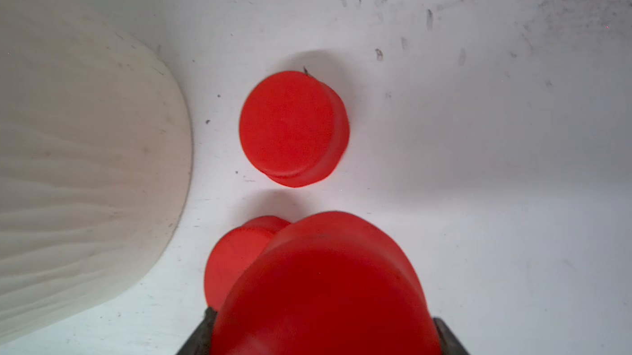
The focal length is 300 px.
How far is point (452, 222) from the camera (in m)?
0.18
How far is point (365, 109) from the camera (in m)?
0.20
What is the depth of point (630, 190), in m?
0.17
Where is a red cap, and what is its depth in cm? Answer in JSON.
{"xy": [295, 129], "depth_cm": 18.4}
